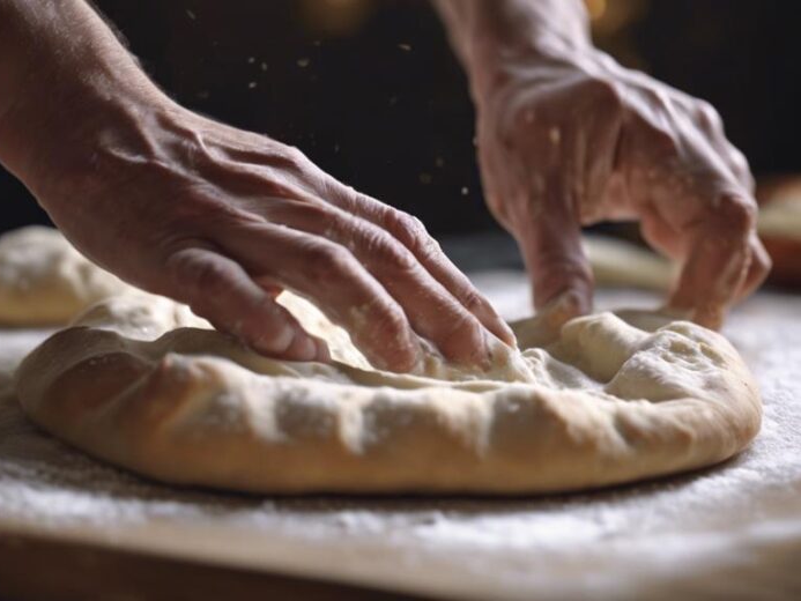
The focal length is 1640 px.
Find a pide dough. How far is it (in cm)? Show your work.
Pixel: (392, 418)
Endpoints: (22, 395), (756, 413)
Size in pixels = √((756 − 22)² + (413 − 395)²) = 734 px
Real size ≈ 24.8 cm
Distance from the camera = focal length × real size ÷ size in pixels = 1640 × 24.8 ÷ 734 = 55.4 cm
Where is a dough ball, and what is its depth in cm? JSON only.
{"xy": [28, 281], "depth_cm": 82.9}
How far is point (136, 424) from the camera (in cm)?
54.8
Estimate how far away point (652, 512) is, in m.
0.54
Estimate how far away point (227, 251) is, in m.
0.58
